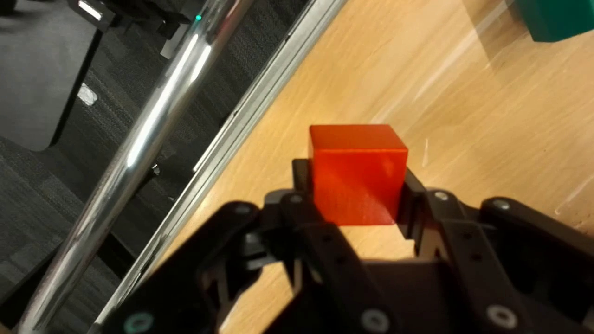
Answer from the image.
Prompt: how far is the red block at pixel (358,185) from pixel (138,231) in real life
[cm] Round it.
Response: 134 cm.

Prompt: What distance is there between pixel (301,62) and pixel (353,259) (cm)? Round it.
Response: 13 cm.

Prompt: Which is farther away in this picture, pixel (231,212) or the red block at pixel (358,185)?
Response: The red block at pixel (358,185).

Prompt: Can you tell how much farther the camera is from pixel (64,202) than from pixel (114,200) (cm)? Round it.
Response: 101 cm.

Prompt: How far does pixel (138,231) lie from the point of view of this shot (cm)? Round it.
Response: 130 cm.

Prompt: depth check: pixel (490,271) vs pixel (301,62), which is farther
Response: Pixel (301,62).

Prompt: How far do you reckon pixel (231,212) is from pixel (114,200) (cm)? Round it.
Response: 17 cm.

